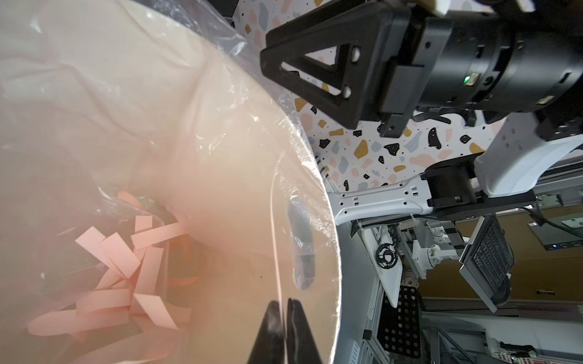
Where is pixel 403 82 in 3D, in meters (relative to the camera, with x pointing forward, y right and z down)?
(0.134, 0.068, -0.056)

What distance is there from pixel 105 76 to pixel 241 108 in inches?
3.18

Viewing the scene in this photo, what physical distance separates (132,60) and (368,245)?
2.583ft

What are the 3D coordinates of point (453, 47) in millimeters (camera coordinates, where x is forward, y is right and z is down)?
(138, 100, -78)

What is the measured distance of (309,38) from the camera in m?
0.139

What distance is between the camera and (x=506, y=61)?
0.142 meters

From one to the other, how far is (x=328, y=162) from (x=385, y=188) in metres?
0.354

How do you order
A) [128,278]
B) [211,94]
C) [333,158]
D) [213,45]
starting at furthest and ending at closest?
[333,158], [128,278], [211,94], [213,45]

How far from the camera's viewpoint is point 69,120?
14.2 cm

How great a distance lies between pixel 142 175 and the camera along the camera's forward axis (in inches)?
9.50

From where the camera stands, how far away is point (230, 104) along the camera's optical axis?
0.159m

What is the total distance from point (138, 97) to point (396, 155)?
26.47 inches

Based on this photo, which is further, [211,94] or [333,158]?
[333,158]

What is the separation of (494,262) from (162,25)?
2.758 ft

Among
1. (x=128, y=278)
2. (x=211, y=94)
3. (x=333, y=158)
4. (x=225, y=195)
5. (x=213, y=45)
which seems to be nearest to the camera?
(x=213, y=45)

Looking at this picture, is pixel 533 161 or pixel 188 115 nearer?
pixel 188 115

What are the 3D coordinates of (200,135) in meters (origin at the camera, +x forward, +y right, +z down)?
(0.178, -0.076, -0.035)

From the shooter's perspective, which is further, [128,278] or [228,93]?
[128,278]

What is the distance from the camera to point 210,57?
13.4 centimetres

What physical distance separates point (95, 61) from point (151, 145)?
84mm

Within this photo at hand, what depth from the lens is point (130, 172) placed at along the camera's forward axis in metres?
0.231

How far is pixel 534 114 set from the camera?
21.3 centimetres

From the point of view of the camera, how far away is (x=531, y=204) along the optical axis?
0.320m
